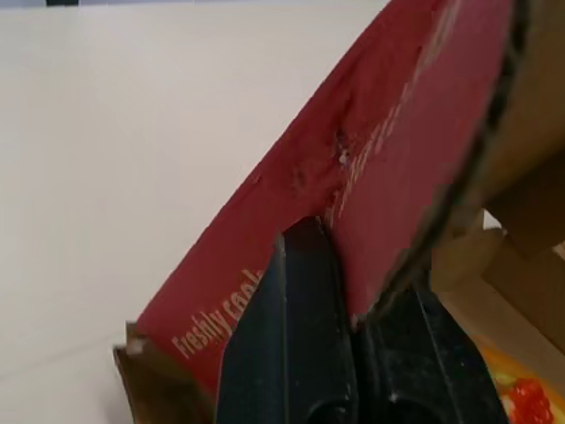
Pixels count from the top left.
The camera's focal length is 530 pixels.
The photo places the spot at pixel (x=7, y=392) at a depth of 8.9 inches.
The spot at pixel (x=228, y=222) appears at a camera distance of 4.8 inches.
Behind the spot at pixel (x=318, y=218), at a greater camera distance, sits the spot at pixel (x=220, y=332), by 1.7 inches.
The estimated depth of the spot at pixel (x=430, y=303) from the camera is 2.9 inches.
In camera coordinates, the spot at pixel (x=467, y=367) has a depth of 2.6 inches.
